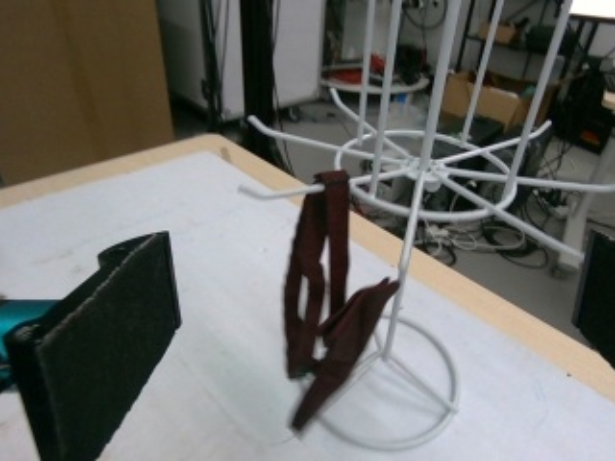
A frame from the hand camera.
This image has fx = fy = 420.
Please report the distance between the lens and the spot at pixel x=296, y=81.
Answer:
about 2537 millimeters
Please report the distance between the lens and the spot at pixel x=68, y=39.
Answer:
about 1681 millimeters
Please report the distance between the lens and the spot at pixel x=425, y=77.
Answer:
about 3095 millimeters
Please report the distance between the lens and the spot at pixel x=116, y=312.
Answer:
about 71 millimeters
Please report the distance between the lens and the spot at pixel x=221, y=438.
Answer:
about 308 millimeters
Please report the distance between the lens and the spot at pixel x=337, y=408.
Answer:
about 331 millimeters
